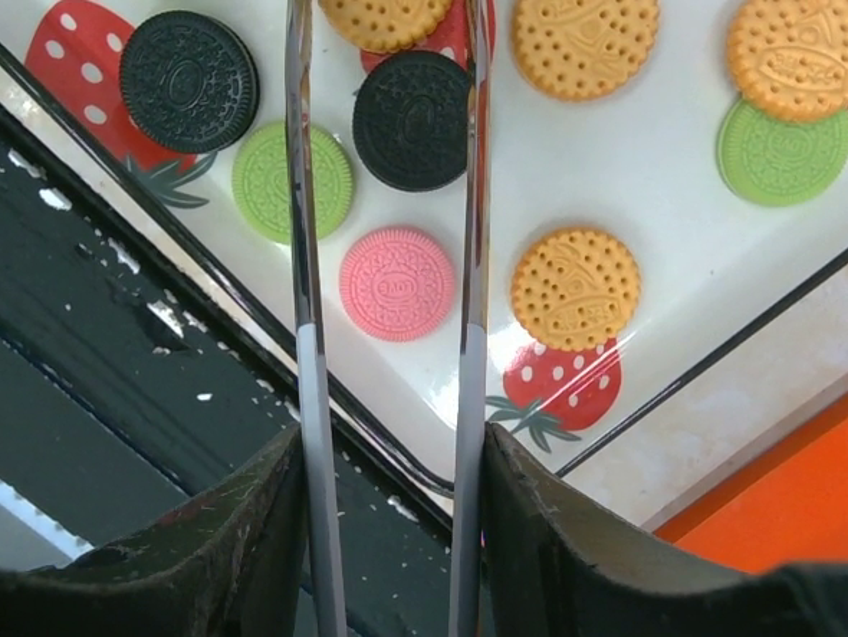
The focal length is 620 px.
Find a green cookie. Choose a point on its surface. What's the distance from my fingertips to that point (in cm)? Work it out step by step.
Where the fingertips would meet: pixel (397, 435), depth ≈ 14.9 cm
Green cookie: pixel (779, 157), depth ≈ 22.3 cm
Ahead = object depth - fingertip depth = 22.3 - 14.9 = 7.4 cm
Right of the fingertips ≈ 13.6 cm
Down from the fingertips ≈ -9.0 cm
Total distance = √(ahead² + right² + down²) = √(7.4² + 13.6² + (-9.0)²) = 17.9 cm
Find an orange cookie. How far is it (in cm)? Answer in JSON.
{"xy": [805, 46], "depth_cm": 20.3}
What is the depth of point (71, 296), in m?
0.247
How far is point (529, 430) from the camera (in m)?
0.261
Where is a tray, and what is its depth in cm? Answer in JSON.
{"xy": [605, 161], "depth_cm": 23.0}
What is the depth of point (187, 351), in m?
0.255
